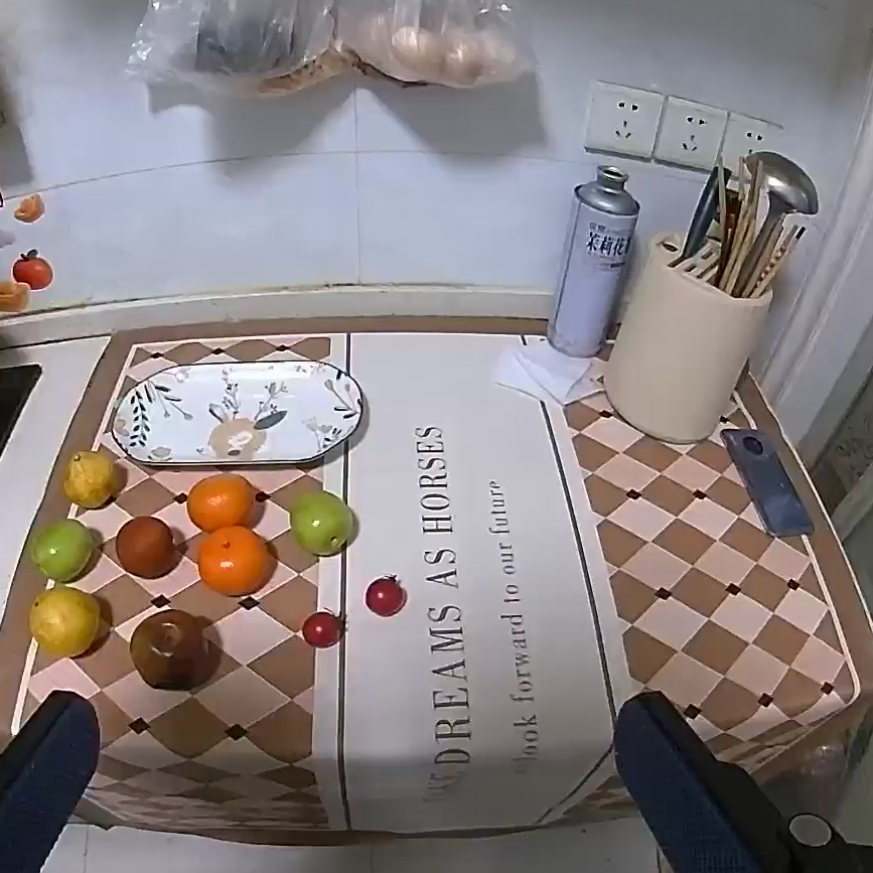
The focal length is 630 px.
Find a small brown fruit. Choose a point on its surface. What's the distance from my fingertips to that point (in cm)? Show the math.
Where the fingertips would meet: pixel (363, 689), depth ~ 12.9 cm
Small brown fruit: pixel (142, 547), depth ~ 54.2 cm
Ahead = object depth - fingertip depth = 54.2 - 12.9 = 41.3 cm
Right of the fingertips ~ -19.6 cm
Down from the fingertips ~ -1.0 cm
Total distance = sqrt(ahead**2 + right**2 + down**2) = sqrt(41.3**2 + (-19.6)**2 + (-1.0)**2) = 45.7 cm
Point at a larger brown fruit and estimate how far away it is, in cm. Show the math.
Location: (172, 650)
Edges: (154, 614), (195, 686)
Size in pixels = sqrt((195 - 154)**2 + (686 - 614)**2) = 83 px
True size ~ 6.7 cm
Depth = focal length * true size / size in pixels = 630 * 6.7 / 83 = 50.9 cm
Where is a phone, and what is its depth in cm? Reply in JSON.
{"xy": [769, 481], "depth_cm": 61.5}
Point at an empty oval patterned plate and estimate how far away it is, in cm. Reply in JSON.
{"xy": [241, 411], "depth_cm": 68.9}
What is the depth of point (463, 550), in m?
0.579
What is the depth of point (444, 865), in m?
1.074
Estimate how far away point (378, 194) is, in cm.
67.1
